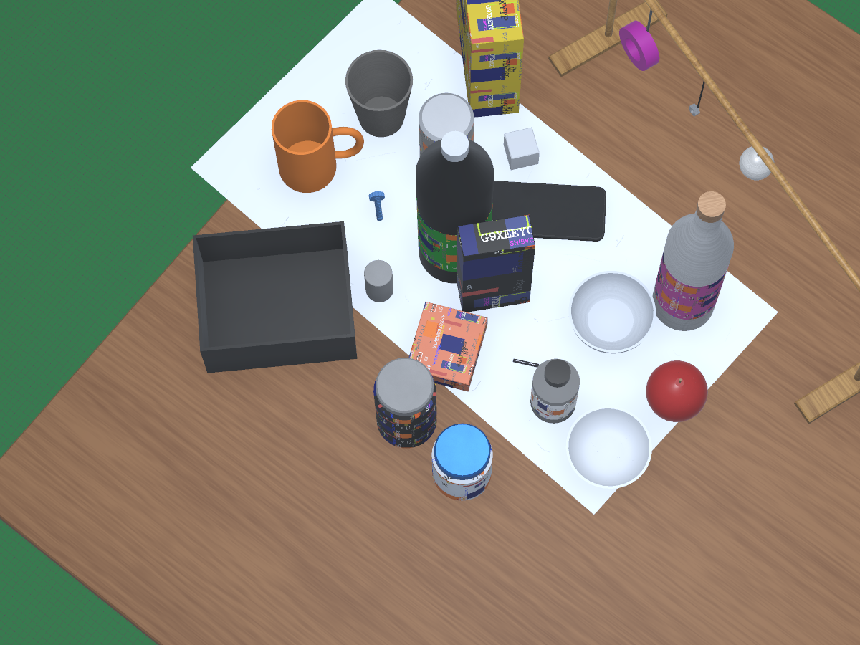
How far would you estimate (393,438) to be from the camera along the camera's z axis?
2.505m

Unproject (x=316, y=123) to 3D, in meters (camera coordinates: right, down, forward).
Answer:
(-0.138, -0.242, 2.617)

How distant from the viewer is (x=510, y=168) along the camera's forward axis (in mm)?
2657

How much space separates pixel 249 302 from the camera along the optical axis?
2600 mm

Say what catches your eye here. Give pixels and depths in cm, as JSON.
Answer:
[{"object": "bin", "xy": [274, 297], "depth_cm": 260.3}, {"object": "phone", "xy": [553, 208], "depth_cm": 263.3}]

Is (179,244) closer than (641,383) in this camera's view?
No

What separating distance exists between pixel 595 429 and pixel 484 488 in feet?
0.498

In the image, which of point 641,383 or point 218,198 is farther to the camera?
point 218,198

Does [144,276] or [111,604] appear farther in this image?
[144,276]

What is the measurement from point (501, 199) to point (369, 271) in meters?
0.200

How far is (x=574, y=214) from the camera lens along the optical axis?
263.0 cm

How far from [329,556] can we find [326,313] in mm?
300

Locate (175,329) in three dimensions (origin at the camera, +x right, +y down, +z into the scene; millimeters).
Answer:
(-307, 8, 2593)

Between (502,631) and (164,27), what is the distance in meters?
1.515

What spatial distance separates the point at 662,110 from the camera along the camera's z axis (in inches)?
105.77

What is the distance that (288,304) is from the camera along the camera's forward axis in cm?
259.9

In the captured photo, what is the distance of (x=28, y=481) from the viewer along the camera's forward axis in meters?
2.530

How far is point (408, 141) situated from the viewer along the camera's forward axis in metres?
2.675
